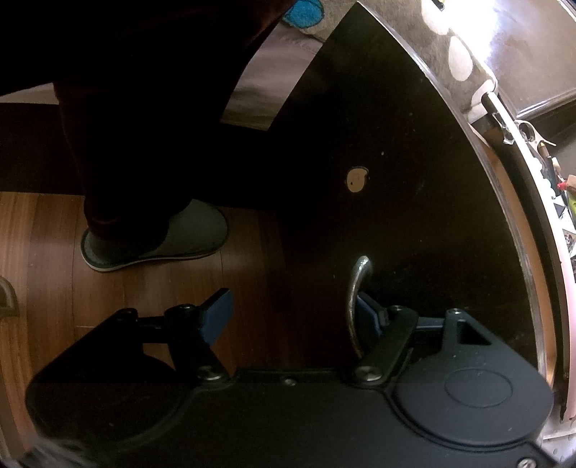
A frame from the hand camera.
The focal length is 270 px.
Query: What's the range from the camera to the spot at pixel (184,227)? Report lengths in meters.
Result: 0.362 meters
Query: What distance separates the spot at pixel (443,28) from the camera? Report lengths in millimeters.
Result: 239 millimeters
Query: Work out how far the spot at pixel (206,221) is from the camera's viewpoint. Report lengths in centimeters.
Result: 39.2 centimeters
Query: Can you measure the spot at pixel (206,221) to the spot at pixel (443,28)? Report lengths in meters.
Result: 0.454 meters
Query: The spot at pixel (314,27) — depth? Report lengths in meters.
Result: 0.211 meters
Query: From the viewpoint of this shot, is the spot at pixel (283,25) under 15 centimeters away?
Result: Nope
